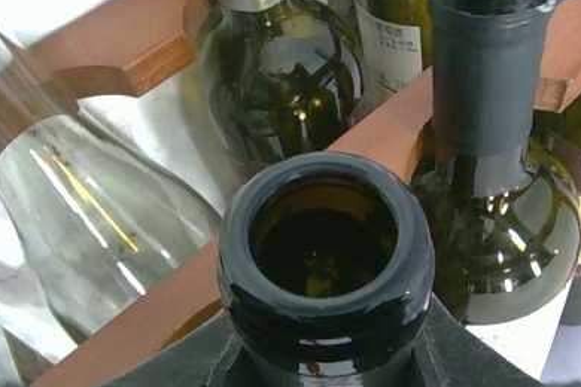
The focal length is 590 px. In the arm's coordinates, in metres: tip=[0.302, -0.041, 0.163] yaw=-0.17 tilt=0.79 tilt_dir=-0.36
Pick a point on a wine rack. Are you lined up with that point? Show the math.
Wine rack: at (124, 46)
Spot straight below the gripper: (112, 50)
Error right in the image ≈ 0.006 m
Error up in the image ≈ -0.004 m
Image right, in the arm's axes = (cos(yaw), sin(yaw)) = (cos(-0.17), sin(-0.17)) = (0.986, -0.169)
Image up, in the arm's axes = (-sin(yaw), cos(yaw)) = (0.169, 0.986)
Move = error right * image right + error up * image up = 0.006 * (0.986, -0.169) + (-0.004) * (0.169, 0.986) = (0.005, -0.005) m
Target = tip + move = (0.302, -0.041) + (0.005, -0.005) = (0.307, -0.046) m
Length of the move = sqrt(0.005^2 + (-0.005)^2) = 0.007 m
Lined up (within 0.02 m)? 0.007 < 0.02, so yes
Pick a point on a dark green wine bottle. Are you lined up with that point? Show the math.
Dark green wine bottle: at (498, 201)
Spot straight below the gripper: (112, 50)
Error right in the image ≈ 0.044 m
Error up in the image ≈ -0.005 m
Image right, in the arm's axes = (cos(yaw), sin(yaw)) = (cos(-0.17), sin(-0.17)) = (0.986, -0.169)
Image up, in the arm's axes = (-sin(yaw), cos(yaw)) = (0.169, 0.986)
Move = error right * image right + error up * image up = 0.044 * (0.986, -0.169) + (-0.005) * (0.169, 0.986) = (0.043, -0.012) m
Target = tip + move = (0.302, -0.041) + (0.043, -0.012) = (0.345, -0.053) m
Length of the move = sqrt(0.043^2 + (-0.012)^2) = 0.045 m
Lined up (within 0.02 m)? 0.045 >= 0.02, so no
